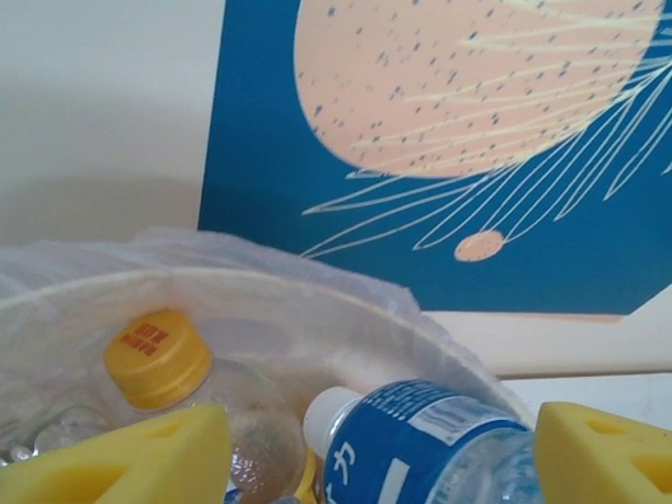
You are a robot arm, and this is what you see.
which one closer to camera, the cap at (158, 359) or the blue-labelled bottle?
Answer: Pretty sure it's the blue-labelled bottle.
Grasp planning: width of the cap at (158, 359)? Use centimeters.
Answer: roughly 2.9 centimeters
